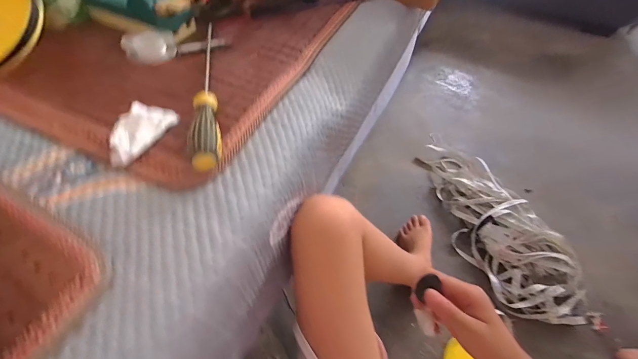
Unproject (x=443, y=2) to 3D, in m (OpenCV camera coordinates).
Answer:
(0.580, -0.819, 1.348)

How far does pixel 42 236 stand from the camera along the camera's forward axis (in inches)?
9.92

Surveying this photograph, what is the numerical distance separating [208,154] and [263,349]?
0.445 meters

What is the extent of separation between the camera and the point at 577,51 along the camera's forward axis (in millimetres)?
1016

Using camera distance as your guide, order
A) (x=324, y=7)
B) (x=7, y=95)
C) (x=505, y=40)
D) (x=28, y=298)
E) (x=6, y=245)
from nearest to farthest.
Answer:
(x=28, y=298) → (x=6, y=245) → (x=7, y=95) → (x=324, y=7) → (x=505, y=40)

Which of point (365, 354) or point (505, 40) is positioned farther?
point (505, 40)

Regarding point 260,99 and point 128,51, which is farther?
point 128,51

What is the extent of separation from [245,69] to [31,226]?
0.966 ft

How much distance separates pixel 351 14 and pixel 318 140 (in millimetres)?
287

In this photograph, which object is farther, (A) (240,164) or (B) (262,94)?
(B) (262,94)

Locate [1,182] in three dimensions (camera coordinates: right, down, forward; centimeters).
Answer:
(-31.3, 0.3, 28.6)

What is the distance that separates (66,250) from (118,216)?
0.044 meters

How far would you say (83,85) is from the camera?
0.377 metres

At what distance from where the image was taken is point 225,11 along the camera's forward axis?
492 millimetres

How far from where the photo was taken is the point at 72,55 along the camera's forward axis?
406mm

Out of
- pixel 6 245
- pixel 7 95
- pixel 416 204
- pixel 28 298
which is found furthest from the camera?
pixel 416 204

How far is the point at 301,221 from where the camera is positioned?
36.5 centimetres

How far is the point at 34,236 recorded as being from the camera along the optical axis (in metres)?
0.252

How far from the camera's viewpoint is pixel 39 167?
301 millimetres

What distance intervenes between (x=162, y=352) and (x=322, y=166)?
0.272m

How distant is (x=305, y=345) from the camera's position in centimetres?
37.2

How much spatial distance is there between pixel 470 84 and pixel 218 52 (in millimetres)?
966

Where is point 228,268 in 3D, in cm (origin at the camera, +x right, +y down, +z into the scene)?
(-8.1, 8.0, 25.9)
